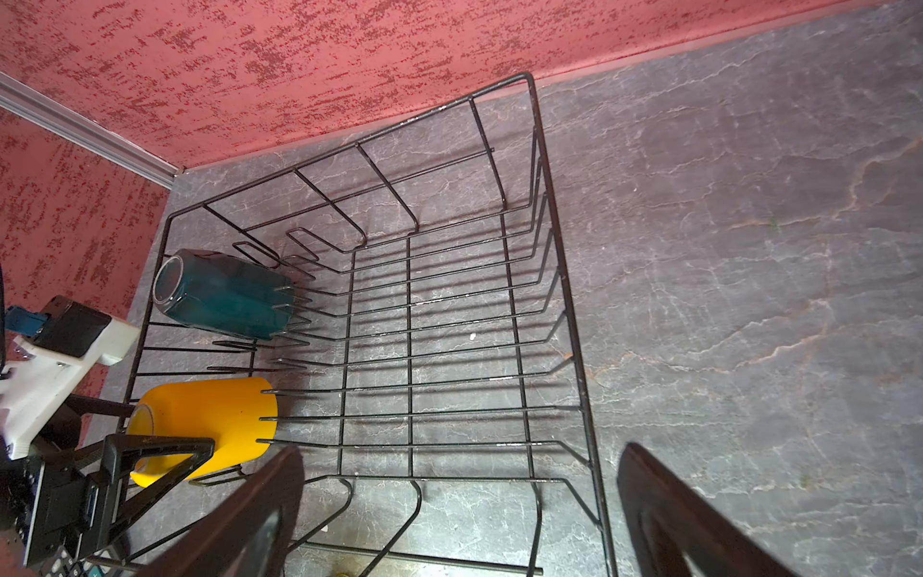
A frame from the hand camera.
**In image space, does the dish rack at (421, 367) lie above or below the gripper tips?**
above

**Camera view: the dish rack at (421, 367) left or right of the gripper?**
left

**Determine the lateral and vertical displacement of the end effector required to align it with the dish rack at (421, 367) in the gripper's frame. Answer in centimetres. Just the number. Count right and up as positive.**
[-3.9, -14.2]

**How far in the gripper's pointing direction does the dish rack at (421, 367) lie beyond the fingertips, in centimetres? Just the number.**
20.8

